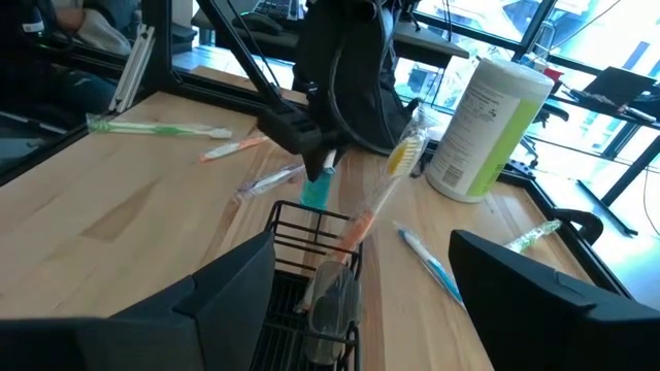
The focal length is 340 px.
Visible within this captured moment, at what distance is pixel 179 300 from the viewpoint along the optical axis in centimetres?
6.2

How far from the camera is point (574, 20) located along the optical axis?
10.411 feet

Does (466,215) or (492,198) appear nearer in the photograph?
(466,215)

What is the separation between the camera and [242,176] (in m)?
0.45

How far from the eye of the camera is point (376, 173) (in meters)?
0.55

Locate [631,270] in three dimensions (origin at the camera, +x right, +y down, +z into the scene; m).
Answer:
(1.911, 0.561, 2.137)

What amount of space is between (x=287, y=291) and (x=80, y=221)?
0.22 metres

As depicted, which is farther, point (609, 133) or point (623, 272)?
point (609, 133)

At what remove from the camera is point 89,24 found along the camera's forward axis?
115.4 centimetres

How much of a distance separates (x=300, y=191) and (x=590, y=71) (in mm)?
3976

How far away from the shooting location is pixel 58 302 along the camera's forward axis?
0.26 m

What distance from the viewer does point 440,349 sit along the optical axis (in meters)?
0.31

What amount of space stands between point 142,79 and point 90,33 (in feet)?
2.93

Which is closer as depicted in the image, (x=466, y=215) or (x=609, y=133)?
(x=466, y=215)

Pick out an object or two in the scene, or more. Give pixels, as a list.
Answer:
- station [308,278]

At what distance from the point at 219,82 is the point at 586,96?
2.47m

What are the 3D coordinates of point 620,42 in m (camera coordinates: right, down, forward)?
(2.758, -1.380, 3.209)

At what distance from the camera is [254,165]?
18.91 inches
